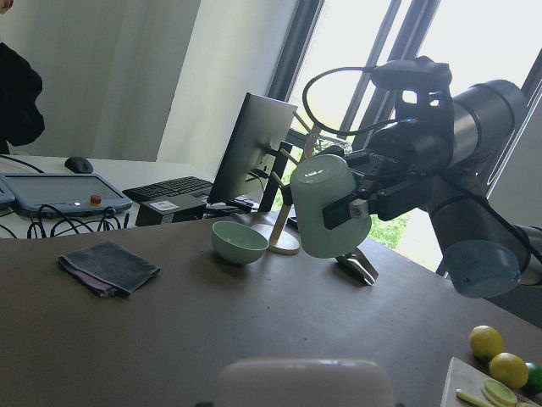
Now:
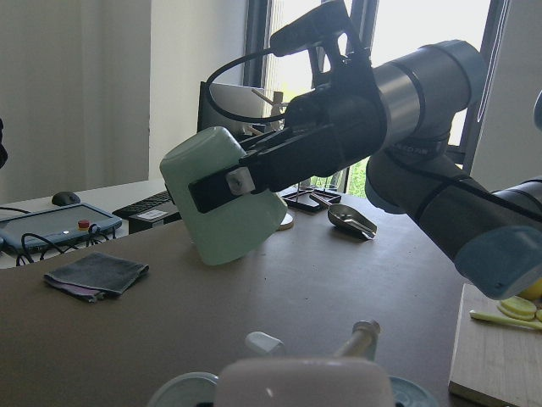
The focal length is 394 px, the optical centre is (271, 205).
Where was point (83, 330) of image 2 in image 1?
[92, 327]
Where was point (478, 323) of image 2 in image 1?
[462, 403]
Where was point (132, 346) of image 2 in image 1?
[138, 355]
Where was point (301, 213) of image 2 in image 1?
hidden
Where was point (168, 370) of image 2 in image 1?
[169, 391]
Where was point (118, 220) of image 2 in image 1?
[129, 202]
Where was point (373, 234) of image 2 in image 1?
[373, 280]
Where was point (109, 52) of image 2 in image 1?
[150, 25]
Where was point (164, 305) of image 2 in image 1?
[171, 316]
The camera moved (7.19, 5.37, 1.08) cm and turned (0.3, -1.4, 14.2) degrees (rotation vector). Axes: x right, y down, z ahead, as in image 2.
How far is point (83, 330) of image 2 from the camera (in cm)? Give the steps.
Match in image 1: (92, 327)
Lens distortion: small
Corrected for the turn = (92, 327) rotated by (-0.3, 1.4, -14.2) degrees = (138, 367)
Parallax in x = 138 - 83 = 55 px
Pixels from centre = 138 - 271 = -133 px
Depth = (focal length * move right - pixels from centre * move ahead) / parallax = (394 * 7.19 - (-133) * 1.08) / 55 = (2832.86 - (-143.64)) / 55 = 2976.5 / 55 = 54.1 cm
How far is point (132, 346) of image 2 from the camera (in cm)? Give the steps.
Match in image 1: (138, 355)
Lens distortion: small
Corrected for the turn = (138, 355) rotated by (-0.3, 1.4, -14.2) degrees = (189, 383)
Parallax in x = 189 - 132 = 57 px
Pixels from centre = 189 - 271 = -82 px
Depth = (focal length * move right - pixels from centre * move ahead) / parallax = (394 * 7.19 - (-82) * 1.08) / 57 = (2832.86 - (-88.56)) / 57 = 2921.42 / 57 = 51.3 cm
